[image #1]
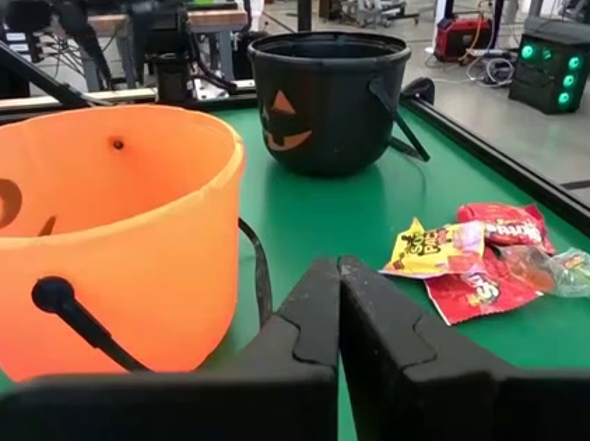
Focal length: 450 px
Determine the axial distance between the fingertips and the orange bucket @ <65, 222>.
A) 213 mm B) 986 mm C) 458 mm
A
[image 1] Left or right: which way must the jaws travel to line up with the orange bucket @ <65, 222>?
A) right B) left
B
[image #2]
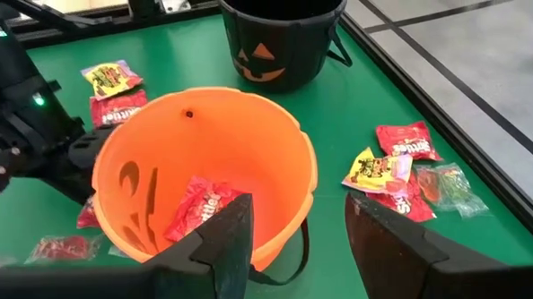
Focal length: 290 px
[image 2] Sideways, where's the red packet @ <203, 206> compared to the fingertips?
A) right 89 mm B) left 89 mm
B
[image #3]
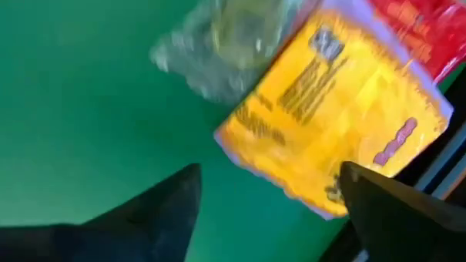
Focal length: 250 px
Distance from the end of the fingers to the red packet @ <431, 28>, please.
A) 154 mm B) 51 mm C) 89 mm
C
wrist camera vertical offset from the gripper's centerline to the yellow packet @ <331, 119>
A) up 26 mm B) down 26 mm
A
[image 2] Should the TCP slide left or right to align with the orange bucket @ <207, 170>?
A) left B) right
A
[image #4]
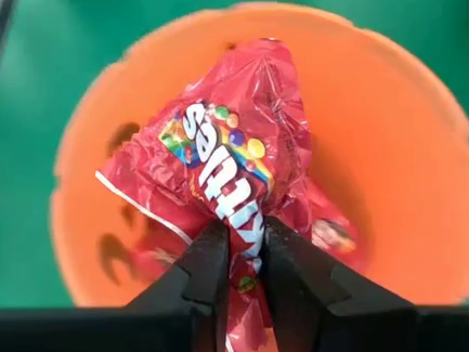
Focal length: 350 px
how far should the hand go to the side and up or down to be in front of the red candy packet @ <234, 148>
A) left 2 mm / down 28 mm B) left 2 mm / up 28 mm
B
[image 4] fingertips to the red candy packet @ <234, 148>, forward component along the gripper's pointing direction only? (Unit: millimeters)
6 mm
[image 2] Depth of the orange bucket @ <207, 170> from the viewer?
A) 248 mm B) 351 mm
B
